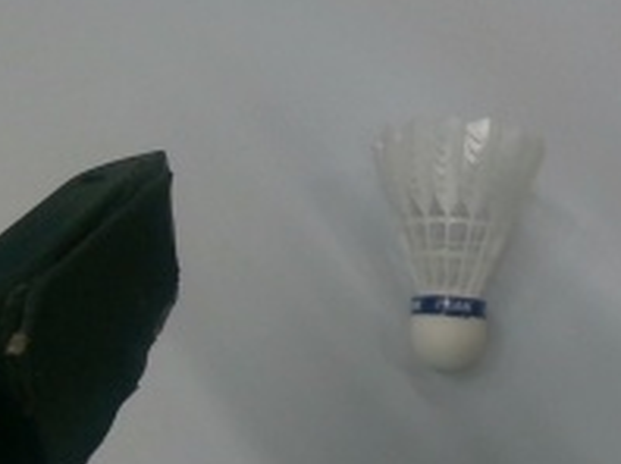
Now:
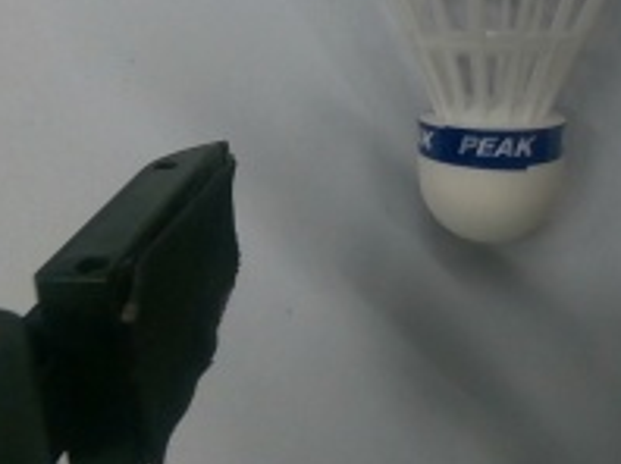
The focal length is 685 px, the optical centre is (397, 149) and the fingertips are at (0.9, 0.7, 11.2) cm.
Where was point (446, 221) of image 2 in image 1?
[421, 351]
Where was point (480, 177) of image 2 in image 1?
[445, 320]
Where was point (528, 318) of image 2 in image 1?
[466, 427]
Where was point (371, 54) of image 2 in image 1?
[383, 276]
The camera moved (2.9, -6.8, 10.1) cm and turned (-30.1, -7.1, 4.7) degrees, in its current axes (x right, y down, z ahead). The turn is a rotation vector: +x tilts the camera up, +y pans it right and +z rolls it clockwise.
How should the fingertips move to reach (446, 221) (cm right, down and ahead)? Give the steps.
Same point in image 1: (421, 351)
Lens distortion: small
Corrected for the turn = (421, 351) rotated by (30.1, 7.1, -4.7) degrees = (509, -24)
Disparity in y = -24 − 221 = -245 px
Pixels from centre = -24 − 149 = -173 px
Depth = (focal length × move down − pixels from centre × move ahead) ÷ disparity = (685 × (-6.8) − (-173) × 10.1) ÷ (-245) = (-4658 − (-1747.3)) ÷ (-245) = -2910.7 ÷ (-245) = 11.9 cm
Right of the camera = (x − centre x) × depth ÷ focal length = (446 − 397) × 11.9 ÷ 685 = 0.9 cm
Down from the camera = (y − centre y) × depth ÷ focal length = (221 − 149) × 11.9 ÷ 685 = 1.3 cm
From the fingertips = (right, down, depth) − fingertips = (0.9, 1.3, 11.9) − (0.9, 0.7, 11.2) = (0.0, 0.6, 0.7) cm
Between the fingers? yes
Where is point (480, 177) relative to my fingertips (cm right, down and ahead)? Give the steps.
Same point in image 1: (445, 320)
Lens distortion: small
Corrected for the turn = (445, 320) rotated by (30.1, 7.1, -4.7) degrees = (533, -57)
Disparity in y = -57 − 177 = -234 px
Pixels from centre = -57 − 149 = -206 px
Depth = (focal length × move down − pixels from centre × move ahead) ÷ disparity = (685 × (-6.8) − (-206) × 10.1) ÷ (-234) = (-4658 − (-2080.6)) ÷ (-234) = -2577.4 ÷ (-234) = 11.0 cm
Right of the camera = (x − centre x) × depth ÷ focal length = (480 − 397) × 11.0 ÷ 685 = 1.3 cm
Down from the camera = (y − centre y) × depth ÷ focal length = (177 − 149) × 11.0 ÷ 685 = 0.4 cm
From the fingertips = (right, down, depth) − fingertips = (1.3, 0.4, 11.0) − (0.9, 0.7, 11.2) = (0.4, -0.3, -0.2) cm
Between the fingers? yes
